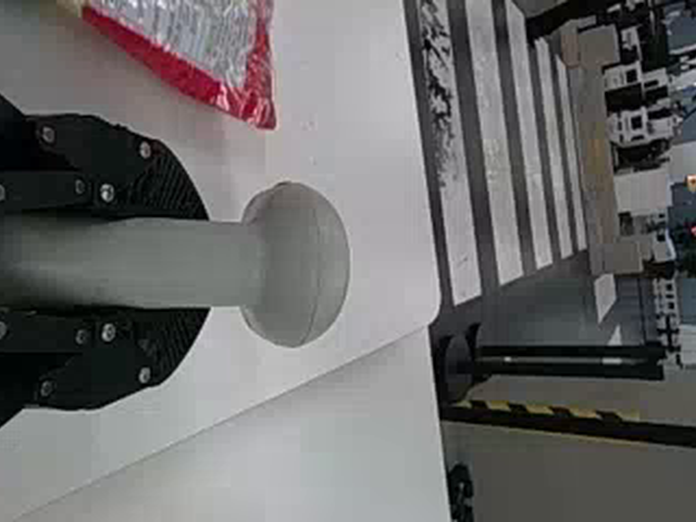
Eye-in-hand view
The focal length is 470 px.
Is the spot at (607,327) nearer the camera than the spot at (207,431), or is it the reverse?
spot at (207,431)
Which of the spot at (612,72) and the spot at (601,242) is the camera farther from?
spot at (612,72)
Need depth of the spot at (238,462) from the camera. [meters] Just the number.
0.37
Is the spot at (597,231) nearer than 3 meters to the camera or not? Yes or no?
No.
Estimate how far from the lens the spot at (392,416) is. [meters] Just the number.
0.56
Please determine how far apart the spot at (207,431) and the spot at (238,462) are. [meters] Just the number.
0.04
